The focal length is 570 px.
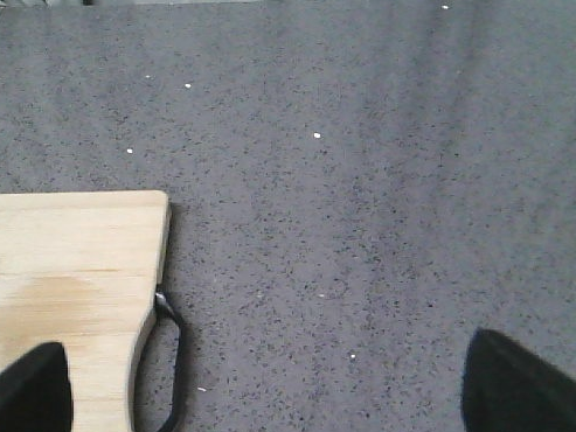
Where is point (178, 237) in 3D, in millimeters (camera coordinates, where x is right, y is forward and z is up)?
(-76, 393, -15)

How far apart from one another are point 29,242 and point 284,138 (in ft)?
0.689

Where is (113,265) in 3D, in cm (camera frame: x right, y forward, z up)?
(-10.8, 35.2, -3.1)

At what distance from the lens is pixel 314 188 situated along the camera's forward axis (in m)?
0.428

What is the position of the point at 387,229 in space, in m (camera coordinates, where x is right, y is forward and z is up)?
(0.069, 0.398, -0.009)

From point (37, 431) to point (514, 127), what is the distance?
45.9cm

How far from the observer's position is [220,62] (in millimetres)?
552

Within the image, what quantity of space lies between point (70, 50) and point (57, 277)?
1.009 feet

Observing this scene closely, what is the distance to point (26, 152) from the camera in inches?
17.99

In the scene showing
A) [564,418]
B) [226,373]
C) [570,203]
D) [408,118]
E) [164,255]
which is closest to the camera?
[564,418]

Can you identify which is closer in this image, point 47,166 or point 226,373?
point 226,373

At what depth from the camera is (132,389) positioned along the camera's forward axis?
0.303 m

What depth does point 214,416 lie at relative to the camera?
0.993ft

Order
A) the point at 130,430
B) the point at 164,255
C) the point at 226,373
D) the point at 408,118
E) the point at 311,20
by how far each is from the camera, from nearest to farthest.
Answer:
1. the point at 130,430
2. the point at 226,373
3. the point at 164,255
4. the point at 408,118
5. the point at 311,20

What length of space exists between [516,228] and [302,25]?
1.066 ft

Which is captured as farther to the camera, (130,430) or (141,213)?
(141,213)

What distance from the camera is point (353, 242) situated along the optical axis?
39.0cm

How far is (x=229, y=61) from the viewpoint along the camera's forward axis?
0.554m

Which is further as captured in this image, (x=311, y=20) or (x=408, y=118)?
(x=311, y=20)

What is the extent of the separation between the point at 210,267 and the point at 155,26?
1.103 ft

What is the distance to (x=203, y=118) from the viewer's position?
48.9 centimetres

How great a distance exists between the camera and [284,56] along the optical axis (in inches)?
22.01

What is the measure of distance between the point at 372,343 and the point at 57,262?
7.82 inches
